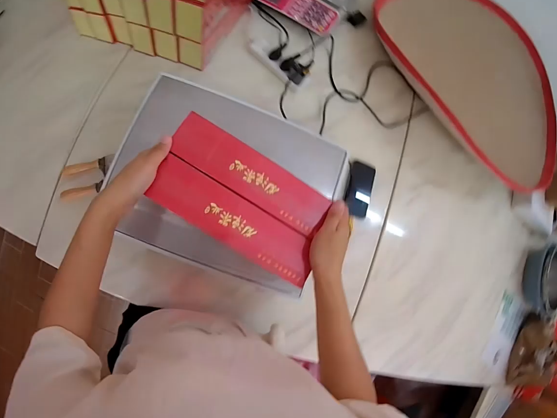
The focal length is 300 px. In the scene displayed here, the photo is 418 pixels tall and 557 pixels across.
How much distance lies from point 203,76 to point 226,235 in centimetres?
45.2

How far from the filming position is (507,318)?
0.856 metres

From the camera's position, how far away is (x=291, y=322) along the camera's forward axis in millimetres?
609

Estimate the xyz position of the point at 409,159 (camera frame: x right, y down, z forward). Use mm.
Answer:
(368, -145, 784)

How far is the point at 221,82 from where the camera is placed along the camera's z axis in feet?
2.206

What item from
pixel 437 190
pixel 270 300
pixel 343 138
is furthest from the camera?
pixel 437 190

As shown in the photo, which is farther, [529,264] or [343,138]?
[529,264]

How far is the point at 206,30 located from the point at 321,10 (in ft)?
1.142

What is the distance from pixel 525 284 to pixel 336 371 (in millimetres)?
1083

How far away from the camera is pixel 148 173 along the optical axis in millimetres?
351

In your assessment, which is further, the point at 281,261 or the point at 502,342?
the point at 502,342

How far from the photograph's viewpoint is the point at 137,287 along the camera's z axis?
0.596m

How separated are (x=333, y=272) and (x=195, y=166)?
0.762 ft

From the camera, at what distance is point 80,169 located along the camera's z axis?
52.6 cm

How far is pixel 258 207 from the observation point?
405mm

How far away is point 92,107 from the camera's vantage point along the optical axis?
0.572 m

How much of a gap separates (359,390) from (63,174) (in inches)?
27.52

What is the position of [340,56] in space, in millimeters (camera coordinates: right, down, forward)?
(171, -437, 760)

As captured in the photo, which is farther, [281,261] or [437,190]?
[437,190]

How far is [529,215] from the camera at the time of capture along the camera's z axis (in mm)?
868

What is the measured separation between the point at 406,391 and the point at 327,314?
1592 millimetres

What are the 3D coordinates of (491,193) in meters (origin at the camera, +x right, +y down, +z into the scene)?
(0.757, -0.071, 0.870)

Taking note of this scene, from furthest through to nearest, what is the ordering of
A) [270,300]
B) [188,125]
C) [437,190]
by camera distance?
[437,190]
[270,300]
[188,125]
